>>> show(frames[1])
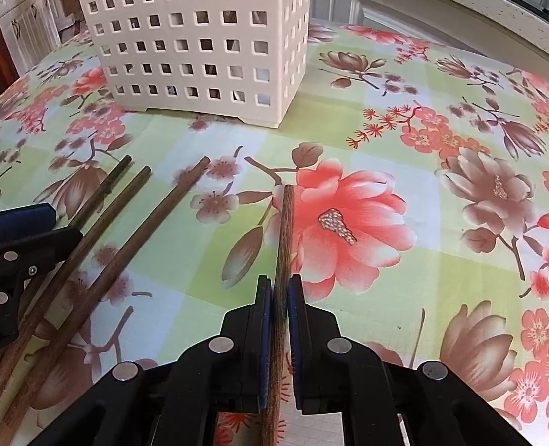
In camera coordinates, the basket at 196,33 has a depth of 14.7 centimetres.
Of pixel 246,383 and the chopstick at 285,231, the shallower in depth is pixel 246,383.
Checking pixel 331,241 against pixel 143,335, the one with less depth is pixel 143,335.
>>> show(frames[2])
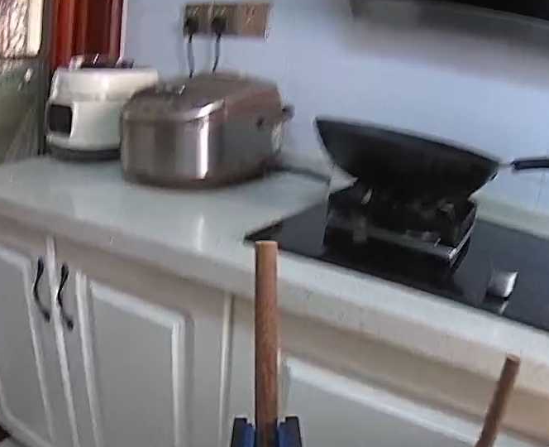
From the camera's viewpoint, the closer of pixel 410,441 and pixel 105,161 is pixel 410,441.
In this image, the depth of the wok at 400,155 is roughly 69.4 centimetres.
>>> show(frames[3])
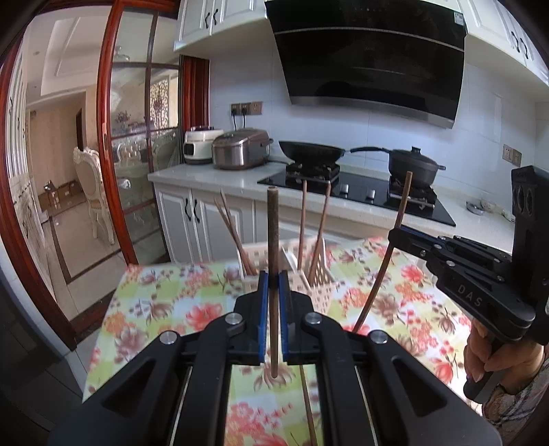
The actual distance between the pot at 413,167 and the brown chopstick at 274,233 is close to 79.7 centimetres.
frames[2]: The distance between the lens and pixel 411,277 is 63.5 centimetres.
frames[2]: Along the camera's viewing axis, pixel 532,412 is 49.3 centimetres out.
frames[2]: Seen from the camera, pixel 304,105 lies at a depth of 118.4 centimetres.
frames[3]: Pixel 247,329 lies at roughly 7.8 centimetres from the camera.
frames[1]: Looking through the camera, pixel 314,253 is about 14.4 centimetres away.
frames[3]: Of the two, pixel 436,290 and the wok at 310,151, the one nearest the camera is pixel 436,290.
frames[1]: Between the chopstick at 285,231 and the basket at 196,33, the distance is 12.3 centimetres.
